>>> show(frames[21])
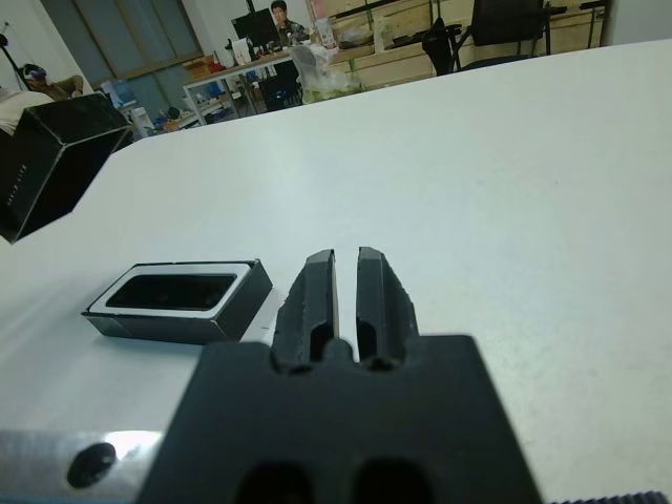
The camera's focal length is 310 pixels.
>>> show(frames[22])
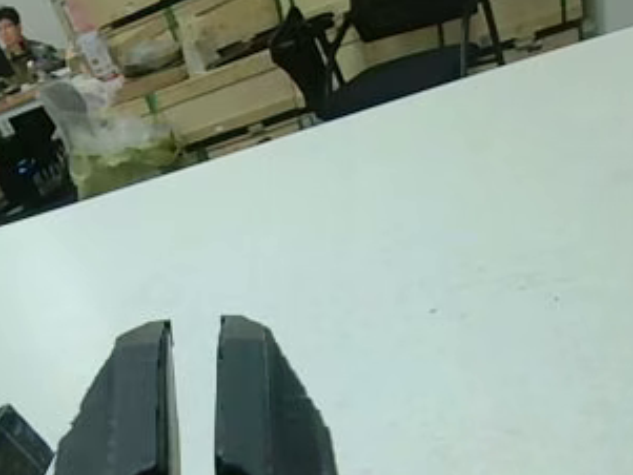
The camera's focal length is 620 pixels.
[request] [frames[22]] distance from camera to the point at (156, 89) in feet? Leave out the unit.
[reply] 9.1
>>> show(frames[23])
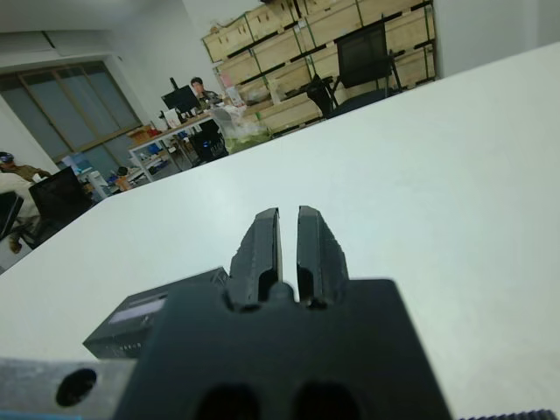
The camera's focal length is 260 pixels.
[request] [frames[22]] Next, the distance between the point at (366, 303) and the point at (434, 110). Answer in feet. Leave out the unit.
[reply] 0.9
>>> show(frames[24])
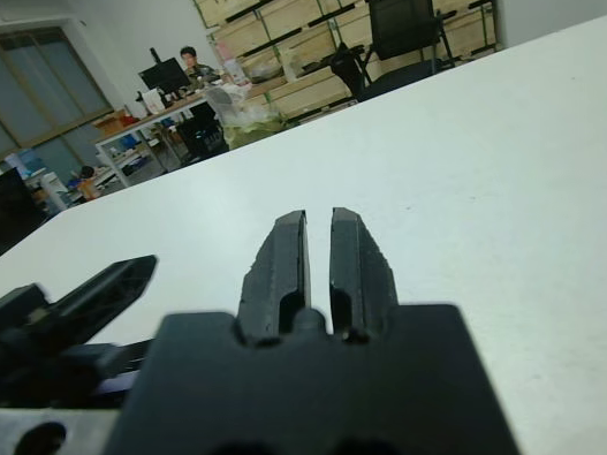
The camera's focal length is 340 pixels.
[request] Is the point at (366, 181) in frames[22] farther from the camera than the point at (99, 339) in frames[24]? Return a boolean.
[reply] true
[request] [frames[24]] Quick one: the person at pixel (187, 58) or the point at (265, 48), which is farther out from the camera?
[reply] person at pixel (187, 58)
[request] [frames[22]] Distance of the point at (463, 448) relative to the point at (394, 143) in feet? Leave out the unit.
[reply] 1.0
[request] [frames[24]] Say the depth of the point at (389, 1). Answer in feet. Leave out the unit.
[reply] 7.1
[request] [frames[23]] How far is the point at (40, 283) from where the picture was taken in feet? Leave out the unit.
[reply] 1.4
